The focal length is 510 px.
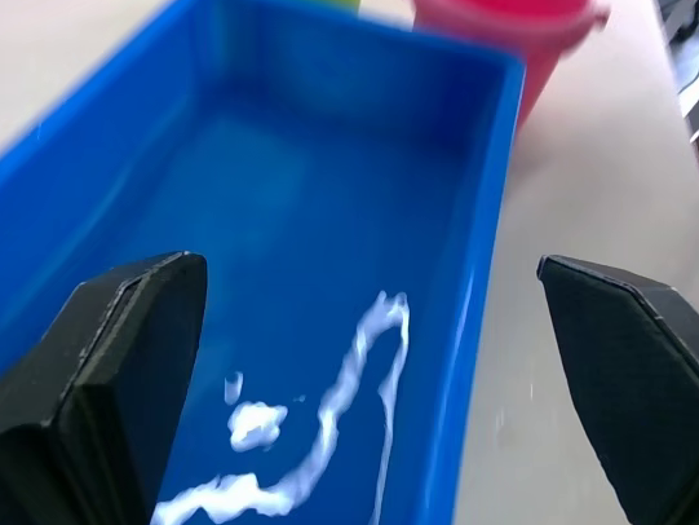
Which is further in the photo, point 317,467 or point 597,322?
point 317,467

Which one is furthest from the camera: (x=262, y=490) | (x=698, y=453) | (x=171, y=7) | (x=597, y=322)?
(x=171, y=7)

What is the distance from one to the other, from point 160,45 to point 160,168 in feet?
0.21

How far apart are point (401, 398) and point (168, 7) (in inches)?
9.16

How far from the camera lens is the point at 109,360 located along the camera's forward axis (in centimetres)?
6.0

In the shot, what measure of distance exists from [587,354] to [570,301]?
1.1 cm

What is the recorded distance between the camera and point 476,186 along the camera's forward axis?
0.23 m

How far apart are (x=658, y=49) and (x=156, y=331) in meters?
0.59

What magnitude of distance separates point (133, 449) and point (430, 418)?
10.8 cm

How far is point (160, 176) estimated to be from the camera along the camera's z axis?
0.918 feet

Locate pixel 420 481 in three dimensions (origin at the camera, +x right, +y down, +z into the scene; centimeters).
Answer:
(2.0, 6.2, 14.3)

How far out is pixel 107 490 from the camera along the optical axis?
0.06 meters

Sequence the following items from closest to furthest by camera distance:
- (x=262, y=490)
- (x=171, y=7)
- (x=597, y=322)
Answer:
(x=597, y=322)
(x=262, y=490)
(x=171, y=7)

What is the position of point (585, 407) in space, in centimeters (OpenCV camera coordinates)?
(4.0, 2.4, 8.4)

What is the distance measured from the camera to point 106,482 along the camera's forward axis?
0.206ft

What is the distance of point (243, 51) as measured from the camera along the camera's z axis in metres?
0.31

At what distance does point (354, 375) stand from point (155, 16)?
8.24 inches

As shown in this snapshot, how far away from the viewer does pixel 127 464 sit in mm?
64

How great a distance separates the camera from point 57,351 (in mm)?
61

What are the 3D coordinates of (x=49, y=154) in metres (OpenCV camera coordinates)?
(-0.123, -0.044, 0.209)

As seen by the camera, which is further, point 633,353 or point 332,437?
point 332,437

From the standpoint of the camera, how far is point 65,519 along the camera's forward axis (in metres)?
0.06
